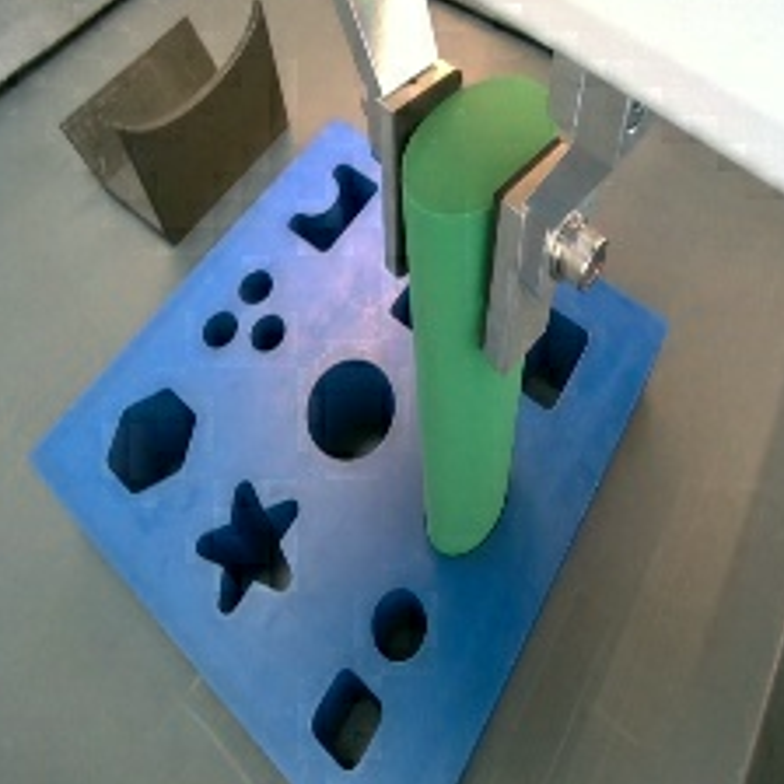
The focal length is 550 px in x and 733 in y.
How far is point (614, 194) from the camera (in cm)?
37.9
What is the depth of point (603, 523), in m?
0.285
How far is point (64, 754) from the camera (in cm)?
25.4
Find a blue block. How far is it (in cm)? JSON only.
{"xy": [306, 586], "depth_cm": 22.9}
